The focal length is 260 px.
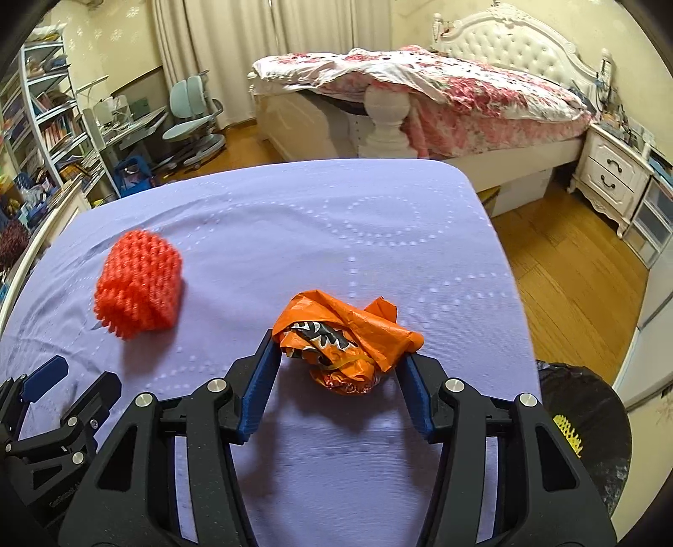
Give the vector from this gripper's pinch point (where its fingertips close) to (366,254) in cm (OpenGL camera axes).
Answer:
(1.8, 4.8, -4.1)

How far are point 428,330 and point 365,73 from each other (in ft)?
1.516

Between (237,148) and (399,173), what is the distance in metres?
2.165

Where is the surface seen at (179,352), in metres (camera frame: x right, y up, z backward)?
(-0.100, -0.051, -0.136)

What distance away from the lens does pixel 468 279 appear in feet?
0.482

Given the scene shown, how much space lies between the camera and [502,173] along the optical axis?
2.586 ft

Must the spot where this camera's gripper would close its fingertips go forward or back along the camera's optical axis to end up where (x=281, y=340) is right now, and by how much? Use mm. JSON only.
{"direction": "back", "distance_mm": 30}

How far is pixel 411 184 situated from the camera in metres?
0.219

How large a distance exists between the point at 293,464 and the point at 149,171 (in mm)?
2063

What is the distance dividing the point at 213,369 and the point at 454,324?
13.7 cm

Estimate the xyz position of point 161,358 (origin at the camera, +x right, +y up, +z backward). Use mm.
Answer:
(-115, -57, -134)

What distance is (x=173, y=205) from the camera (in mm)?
256

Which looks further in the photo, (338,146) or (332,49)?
(332,49)

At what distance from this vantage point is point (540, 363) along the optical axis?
21.3cm

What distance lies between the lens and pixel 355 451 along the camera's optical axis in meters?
0.095

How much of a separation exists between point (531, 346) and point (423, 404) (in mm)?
93

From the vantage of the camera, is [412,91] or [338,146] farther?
[338,146]

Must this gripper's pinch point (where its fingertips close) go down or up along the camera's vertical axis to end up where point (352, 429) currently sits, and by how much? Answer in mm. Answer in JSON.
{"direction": "down", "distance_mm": 35}

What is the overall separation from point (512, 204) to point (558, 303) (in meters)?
0.547

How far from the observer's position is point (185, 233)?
8.47 inches

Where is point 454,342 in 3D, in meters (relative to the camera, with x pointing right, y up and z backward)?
(0.061, -0.037, -0.123)

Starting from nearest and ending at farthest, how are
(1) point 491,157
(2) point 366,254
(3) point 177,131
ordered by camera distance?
(2) point 366,254 → (1) point 491,157 → (3) point 177,131

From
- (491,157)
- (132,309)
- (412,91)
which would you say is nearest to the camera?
(132,309)

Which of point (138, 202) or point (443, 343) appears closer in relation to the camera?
point (443, 343)

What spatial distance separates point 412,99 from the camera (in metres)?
0.423

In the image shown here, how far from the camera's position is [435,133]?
51.7cm

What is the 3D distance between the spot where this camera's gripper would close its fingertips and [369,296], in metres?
0.034
